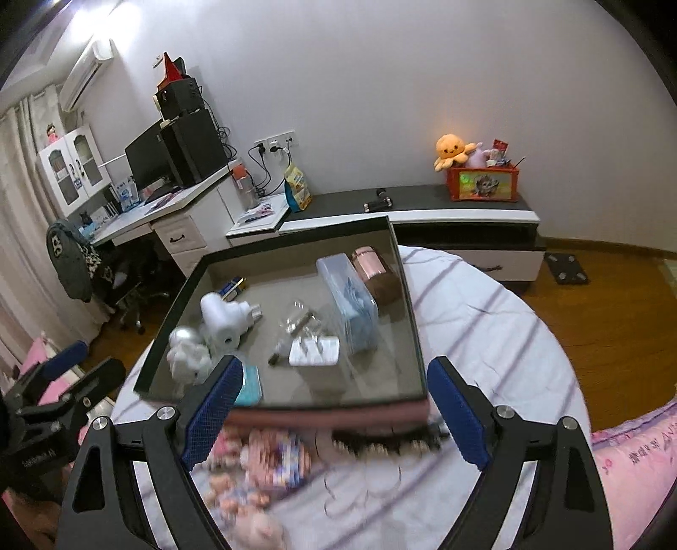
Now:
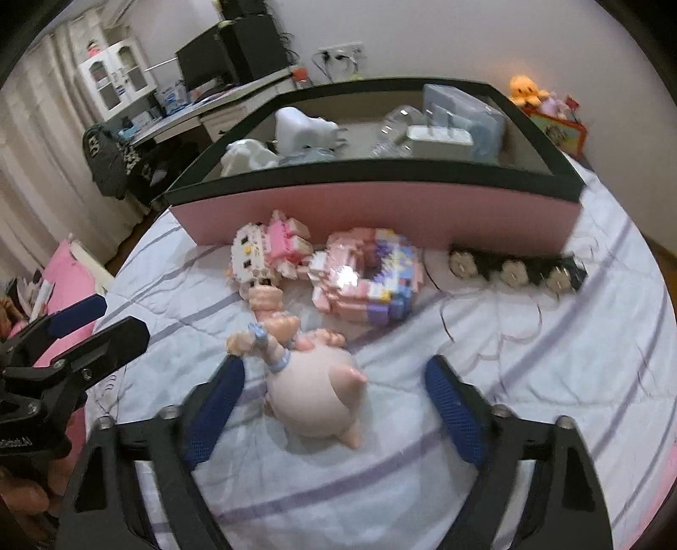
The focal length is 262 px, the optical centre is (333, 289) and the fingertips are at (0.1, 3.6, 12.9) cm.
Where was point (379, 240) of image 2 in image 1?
[278, 441]
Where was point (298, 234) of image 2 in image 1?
[229, 436]
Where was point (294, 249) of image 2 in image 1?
[228, 448]
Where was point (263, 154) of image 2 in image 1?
[197, 351]
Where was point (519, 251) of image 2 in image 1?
[389, 428]
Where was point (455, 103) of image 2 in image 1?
[335, 295]
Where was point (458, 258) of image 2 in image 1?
[336, 444]
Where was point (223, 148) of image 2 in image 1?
[166, 337]
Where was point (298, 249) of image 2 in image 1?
[231, 447]
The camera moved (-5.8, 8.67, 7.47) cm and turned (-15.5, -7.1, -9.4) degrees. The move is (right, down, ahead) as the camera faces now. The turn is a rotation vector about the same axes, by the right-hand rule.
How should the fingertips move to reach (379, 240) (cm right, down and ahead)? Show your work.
Same point in image 1: (278, 441)
Lens distortion: too large to triangulate
Depth by eye ≈ 13.2 cm
Right of the camera ≈ 2.4 cm
Down from the camera ≈ -2.6 cm
Offset = (right, down, depth) - fingertips = (2.4, -2.6, 13.2) - (0.1, 3.6, 12.9) = (2.3, -6.2, 0.3) cm
Would closing now pinch that exact spot? no
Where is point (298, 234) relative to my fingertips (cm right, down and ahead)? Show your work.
Same point in image 1: (229, 436)
Lens distortion: too large to triangulate
Depth by eye ≈ 14.3 cm
Right of the camera = (x - centre x) × depth / focal length = (298 - 333) × 14.3 / 262 = -1.9 cm
Down from the camera = (y - centre y) × depth / focal length = (234 - 289) × 14.3 / 262 = -3.0 cm
Offset = (right, down, depth) - fingertips = (-1.9, -3.0, 14.3) - (0.1, 3.6, 12.9) = (-2.0, -6.6, 1.4) cm
Would closing now pinch that exact spot? no
